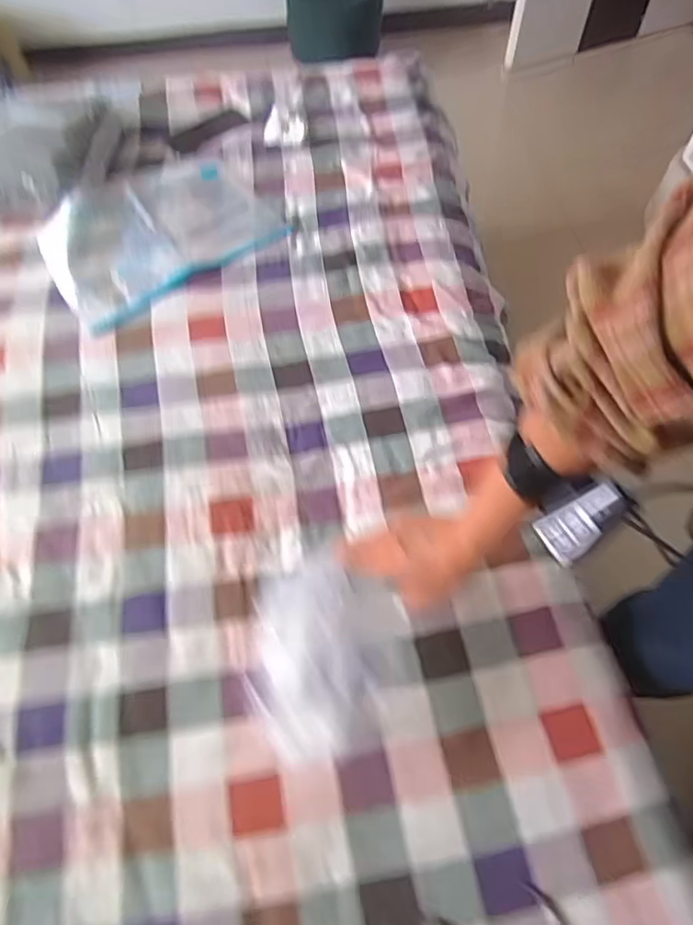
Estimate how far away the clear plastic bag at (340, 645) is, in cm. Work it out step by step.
Edge pixels: (327, 548), (327, 763)
Real span ~ 20.9 cm
Span in pixels = 763 - 548 = 215 px
Focal length ~ 590 px
Depth = focal length * real span / span in pixels = 590 * 20.9 / 215 = 57.4 cm
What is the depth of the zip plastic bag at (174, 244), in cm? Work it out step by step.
Edge pixels: (52, 282), (242, 180)
Real span ~ 33.5 cm
Span in pixels = sqrt((242 - 52)**2 + (282 - 180)**2) = 216 px
Depth = focal length * real span / span in pixels = 590 * 33.5 / 216 = 91.5 cm
